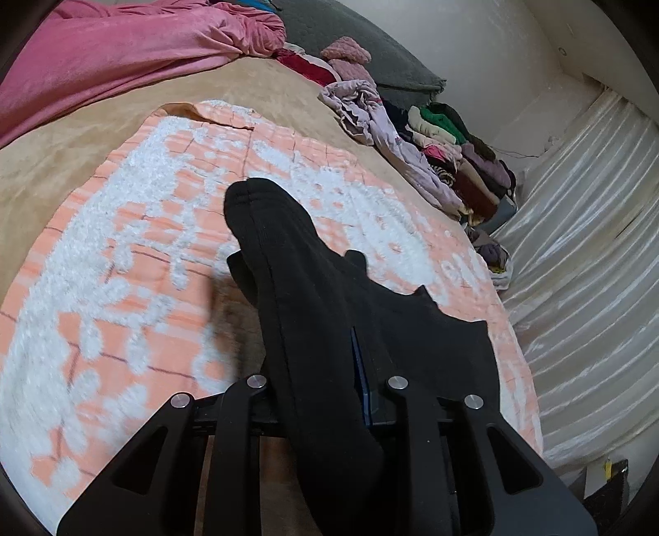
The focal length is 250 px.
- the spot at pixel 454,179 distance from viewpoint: 1.515 m
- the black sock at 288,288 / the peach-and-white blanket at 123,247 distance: 0.137 m
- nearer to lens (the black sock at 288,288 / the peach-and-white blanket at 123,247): The black sock
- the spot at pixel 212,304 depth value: 0.161 m
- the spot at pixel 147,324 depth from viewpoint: 0.125 m
